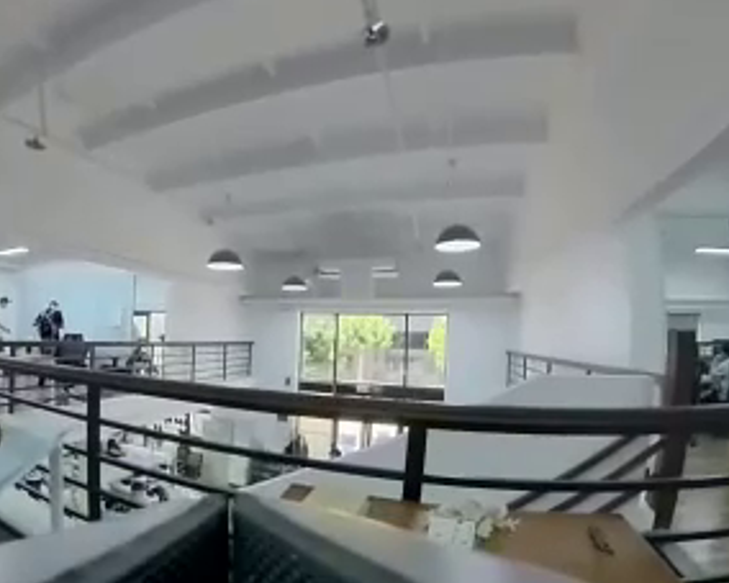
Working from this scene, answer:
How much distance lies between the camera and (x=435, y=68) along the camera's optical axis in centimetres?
365.5

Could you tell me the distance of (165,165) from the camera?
5.122 meters

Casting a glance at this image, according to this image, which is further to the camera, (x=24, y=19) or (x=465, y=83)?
(x=465, y=83)

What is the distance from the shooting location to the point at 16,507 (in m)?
1.443

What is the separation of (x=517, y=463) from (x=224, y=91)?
4171mm

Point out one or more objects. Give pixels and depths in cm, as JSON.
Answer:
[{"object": "ceiling lamps", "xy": [455, 240], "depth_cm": 451.9}]

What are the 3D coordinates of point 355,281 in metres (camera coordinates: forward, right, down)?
(6.514, -0.139, -0.168)

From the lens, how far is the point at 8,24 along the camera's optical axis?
1.884m

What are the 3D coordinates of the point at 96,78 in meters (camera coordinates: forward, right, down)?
(3.003, -2.560, -2.249)

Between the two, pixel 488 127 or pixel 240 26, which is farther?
pixel 488 127

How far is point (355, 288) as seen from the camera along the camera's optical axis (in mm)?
6508

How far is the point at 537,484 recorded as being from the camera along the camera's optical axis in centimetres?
114.4

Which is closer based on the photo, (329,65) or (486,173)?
(329,65)

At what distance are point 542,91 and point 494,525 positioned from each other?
4.472 metres

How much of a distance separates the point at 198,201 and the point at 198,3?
391.5cm

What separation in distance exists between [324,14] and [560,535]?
357.2cm

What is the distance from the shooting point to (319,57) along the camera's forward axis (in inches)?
137.13

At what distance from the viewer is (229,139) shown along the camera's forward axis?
472.2cm
